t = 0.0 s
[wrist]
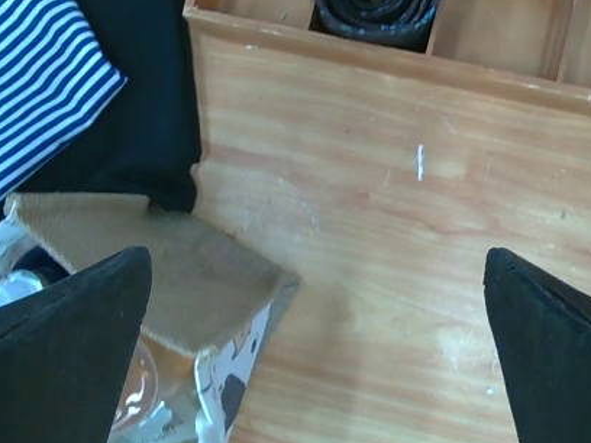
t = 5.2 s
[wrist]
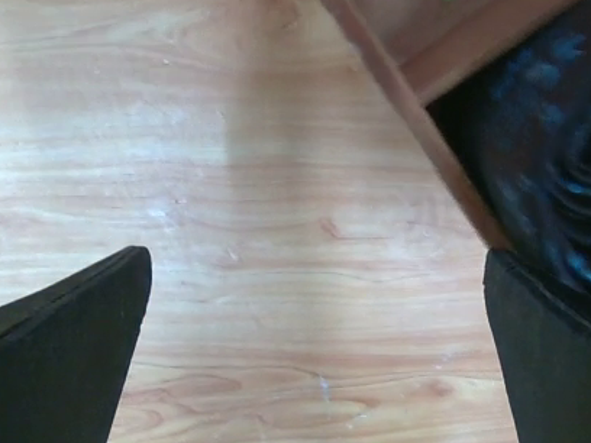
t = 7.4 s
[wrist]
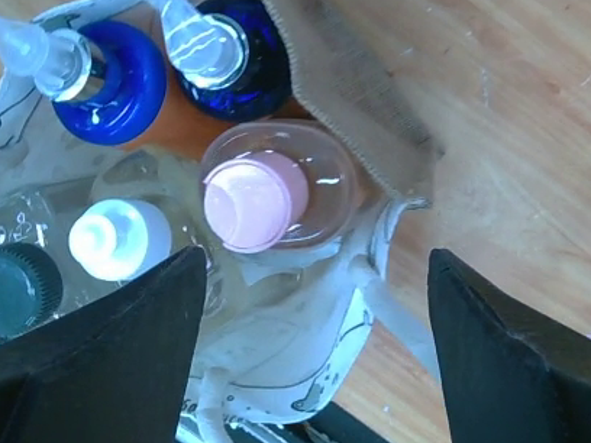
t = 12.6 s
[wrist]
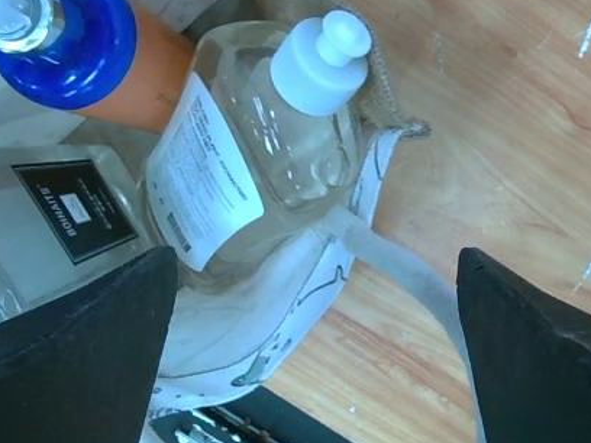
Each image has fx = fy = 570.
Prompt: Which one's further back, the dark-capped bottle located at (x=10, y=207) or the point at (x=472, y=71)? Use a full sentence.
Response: Seen from the camera, of the dark-capped bottle located at (x=10, y=207) and the point at (x=472, y=71) the further one is the point at (x=472, y=71).

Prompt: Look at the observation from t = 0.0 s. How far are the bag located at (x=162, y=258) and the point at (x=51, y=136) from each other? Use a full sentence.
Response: Measured point to point, the bag located at (x=162, y=258) and the point at (x=51, y=136) are 146 mm apart.

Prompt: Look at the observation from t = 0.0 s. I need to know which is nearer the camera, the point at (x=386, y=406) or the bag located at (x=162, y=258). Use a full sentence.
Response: Of the point at (x=386, y=406) and the bag located at (x=162, y=258), the camera is closer to the bag located at (x=162, y=258).

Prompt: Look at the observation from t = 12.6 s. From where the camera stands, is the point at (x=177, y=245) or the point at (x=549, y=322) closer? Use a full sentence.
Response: Measured from the camera, the closer of the point at (x=177, y=245) and the point at (x=549, y=322) is the point at (x=549, y=322).

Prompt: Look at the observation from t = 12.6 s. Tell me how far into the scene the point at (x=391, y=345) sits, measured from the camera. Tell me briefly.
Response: The depth of the point at (x=391, y=345) is 360 mm.

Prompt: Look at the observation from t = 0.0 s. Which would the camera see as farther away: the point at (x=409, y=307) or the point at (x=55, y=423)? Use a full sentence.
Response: Measured from the camera, the farther of the point at (x=409, y=307) and the point at (x=55, y=423) is the point at (x=409, y=307).

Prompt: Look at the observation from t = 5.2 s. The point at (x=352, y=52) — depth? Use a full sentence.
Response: The range from the camera to the point at (x=352, y=52) is 176 mm.

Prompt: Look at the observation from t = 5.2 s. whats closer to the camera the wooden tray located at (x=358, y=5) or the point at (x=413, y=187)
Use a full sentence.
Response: Between the wooden tray located at (x=358, y=5) and the point at (x=413, y=187), the lens is nearest to the wooden tray located at (x=358, y=5).

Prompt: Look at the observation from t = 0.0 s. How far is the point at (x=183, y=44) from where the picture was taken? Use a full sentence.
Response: The distance from the camera to the point at (x=183, y=44) is 422 mm.

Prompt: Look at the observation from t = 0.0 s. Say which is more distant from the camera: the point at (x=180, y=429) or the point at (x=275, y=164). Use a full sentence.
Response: Between the point at (x=180, y=429) and the point at (x=275, y=164), the one lying at greater depth is the point at (x=275, y=164).

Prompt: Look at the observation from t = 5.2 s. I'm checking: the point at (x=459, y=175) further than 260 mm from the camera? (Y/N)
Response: N

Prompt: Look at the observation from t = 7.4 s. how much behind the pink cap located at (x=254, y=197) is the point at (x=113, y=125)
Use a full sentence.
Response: The depth of the point at (x=113, y=125) minus the depth of the pink cap located at (x=254, y=197) comes out to 72 mm.

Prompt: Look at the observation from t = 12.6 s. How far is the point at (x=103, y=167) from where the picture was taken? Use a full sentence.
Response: Relative to the camera, the point at (x=103, y=167) sits at a depth of 324 mm.

